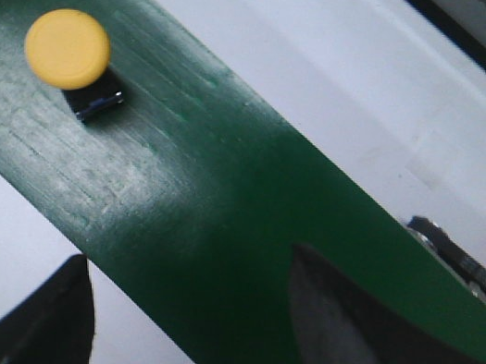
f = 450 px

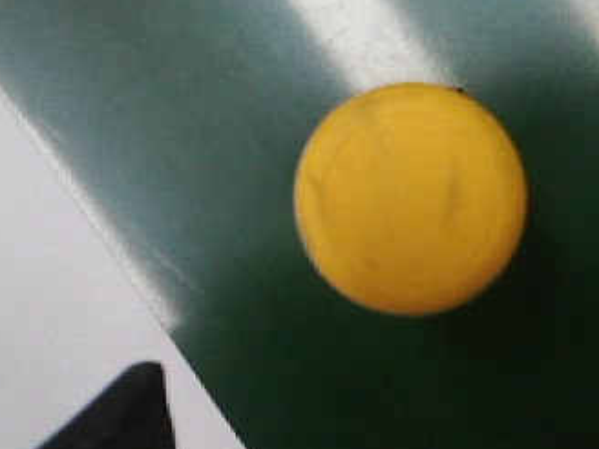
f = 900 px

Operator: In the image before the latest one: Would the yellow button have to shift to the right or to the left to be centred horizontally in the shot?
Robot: right
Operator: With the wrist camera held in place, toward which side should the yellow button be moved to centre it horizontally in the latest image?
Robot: left
